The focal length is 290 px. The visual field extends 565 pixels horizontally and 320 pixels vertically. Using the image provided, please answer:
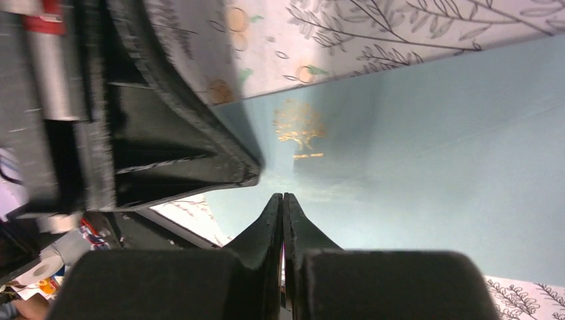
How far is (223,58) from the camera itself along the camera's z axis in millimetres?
153

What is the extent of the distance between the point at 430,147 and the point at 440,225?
44 millimetres

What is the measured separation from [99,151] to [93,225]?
36.3 cm

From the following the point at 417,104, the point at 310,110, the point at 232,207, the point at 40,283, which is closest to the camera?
the point at 417,104

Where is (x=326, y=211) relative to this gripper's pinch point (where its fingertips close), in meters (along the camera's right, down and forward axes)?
(0.026, 0.011, 0.026)

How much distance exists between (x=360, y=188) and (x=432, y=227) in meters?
0.040

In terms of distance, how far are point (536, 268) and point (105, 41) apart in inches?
7.83

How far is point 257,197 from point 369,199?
0.262 ft

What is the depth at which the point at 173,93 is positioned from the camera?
0.383 feet

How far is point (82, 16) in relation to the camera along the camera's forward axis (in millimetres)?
87

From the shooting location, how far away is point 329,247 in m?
0.076

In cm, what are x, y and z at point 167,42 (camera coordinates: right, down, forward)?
(-6.9, -7.1, 16.7)

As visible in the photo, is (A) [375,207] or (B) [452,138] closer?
(B) [452,138]

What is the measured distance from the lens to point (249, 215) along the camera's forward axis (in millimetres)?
218

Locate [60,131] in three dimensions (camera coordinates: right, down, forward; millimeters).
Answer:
(-82, -12, 104)

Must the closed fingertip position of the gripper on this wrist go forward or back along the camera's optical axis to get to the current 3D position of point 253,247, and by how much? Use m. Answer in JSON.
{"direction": "back", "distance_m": 0.071}

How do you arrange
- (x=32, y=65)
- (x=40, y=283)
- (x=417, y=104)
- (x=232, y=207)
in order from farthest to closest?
(x=40, y=283)
(x=232, y=207)
(x=417, y=104)
(x=32, y=65)

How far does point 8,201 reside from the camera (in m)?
0.580

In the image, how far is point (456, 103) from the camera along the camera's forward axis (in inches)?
4.33

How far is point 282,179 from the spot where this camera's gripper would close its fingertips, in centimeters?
3.2

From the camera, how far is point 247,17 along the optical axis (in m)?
0.134

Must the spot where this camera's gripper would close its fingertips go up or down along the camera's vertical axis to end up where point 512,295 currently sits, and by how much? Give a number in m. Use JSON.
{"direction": "down", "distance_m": 0.048}

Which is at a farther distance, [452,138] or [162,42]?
[162,42]

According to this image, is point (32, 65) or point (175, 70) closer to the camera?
point (32, 65)

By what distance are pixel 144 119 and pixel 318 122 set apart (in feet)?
0.267

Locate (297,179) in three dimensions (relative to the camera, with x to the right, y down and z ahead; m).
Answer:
(0.007, 0.010, 0.174)

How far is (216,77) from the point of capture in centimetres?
16.3
